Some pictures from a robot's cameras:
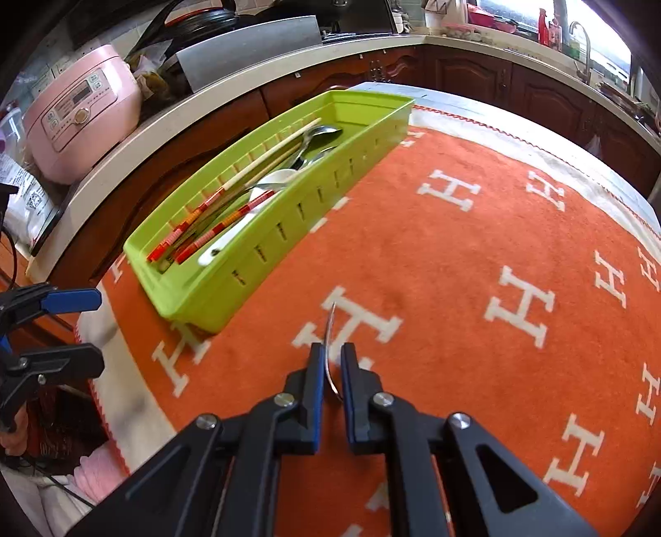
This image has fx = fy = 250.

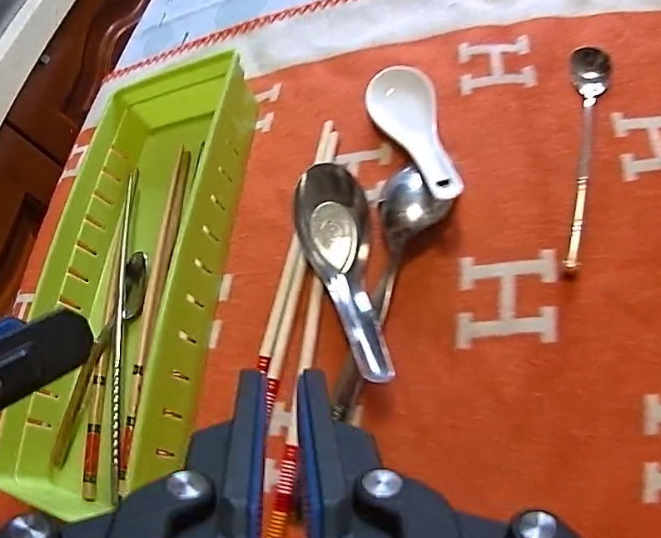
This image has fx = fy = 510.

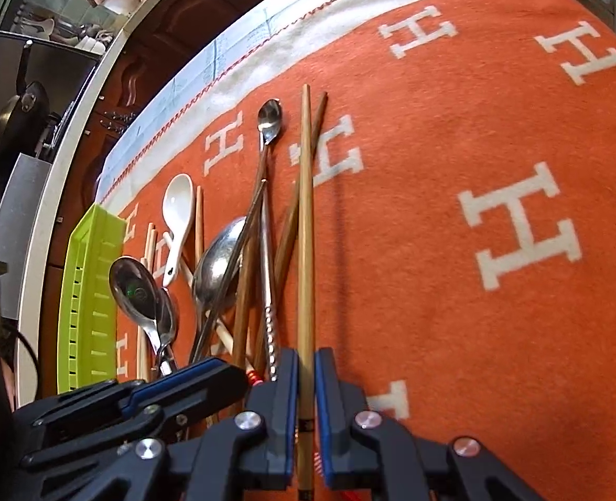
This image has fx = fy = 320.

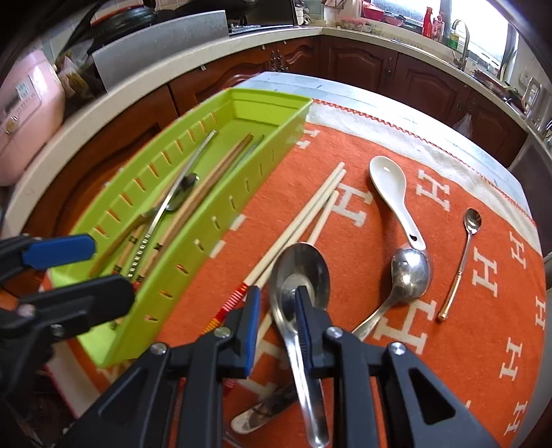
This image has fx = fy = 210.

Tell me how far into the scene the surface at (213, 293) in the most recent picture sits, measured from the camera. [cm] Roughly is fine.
14
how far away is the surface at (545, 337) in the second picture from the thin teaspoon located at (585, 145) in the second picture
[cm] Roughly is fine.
10
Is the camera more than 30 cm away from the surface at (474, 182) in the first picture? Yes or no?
No
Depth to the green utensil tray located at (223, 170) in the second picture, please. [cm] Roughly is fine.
29
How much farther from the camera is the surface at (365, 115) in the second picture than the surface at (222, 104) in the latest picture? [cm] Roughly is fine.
8
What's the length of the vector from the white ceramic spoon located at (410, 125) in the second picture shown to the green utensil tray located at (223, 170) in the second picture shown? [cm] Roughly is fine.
11
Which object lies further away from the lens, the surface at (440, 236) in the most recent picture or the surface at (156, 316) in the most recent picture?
surface at (440, 236) in the most recent picture
